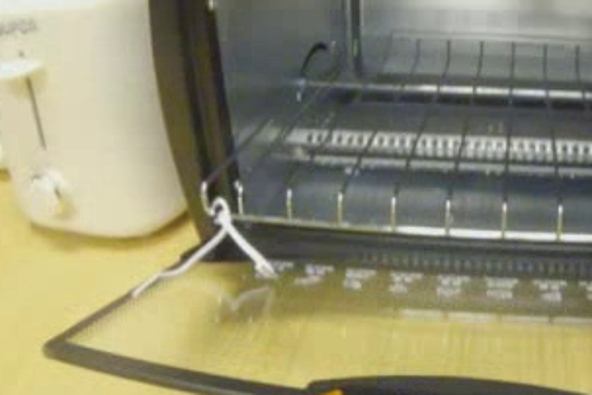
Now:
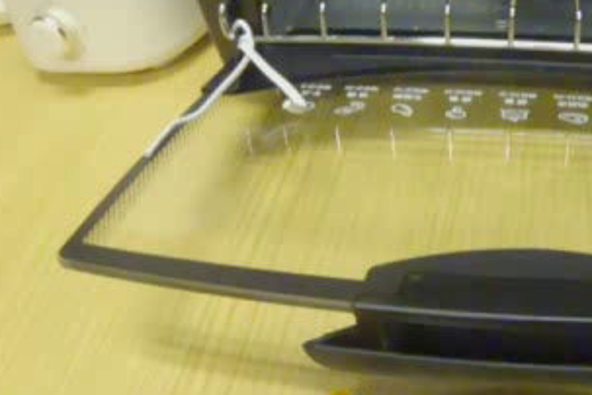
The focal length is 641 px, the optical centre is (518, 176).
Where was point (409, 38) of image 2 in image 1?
[361, 225]
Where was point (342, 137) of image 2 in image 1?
[303, 309]
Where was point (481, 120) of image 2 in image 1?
[421, 297]
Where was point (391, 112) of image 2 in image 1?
[344, 287]
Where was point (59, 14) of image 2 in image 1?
[55, 176]
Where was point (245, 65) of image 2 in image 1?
[221, 237]
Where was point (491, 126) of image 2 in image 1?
[430, 302]
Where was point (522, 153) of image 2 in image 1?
[459, 325]
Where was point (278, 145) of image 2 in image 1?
[248, 310]
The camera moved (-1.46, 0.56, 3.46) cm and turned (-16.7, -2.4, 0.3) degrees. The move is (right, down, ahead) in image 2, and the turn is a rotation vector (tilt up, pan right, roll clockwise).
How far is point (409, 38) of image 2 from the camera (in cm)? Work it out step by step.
In image 1: (361, 225)
Lens distortion: too large to triangulate
Depth by eye ≈ 23.8 cm
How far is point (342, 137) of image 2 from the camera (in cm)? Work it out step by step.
In image 1: (303, 309)
Lens distortion: too large to triangulate
Depth by eye ≈ 24.3 cm
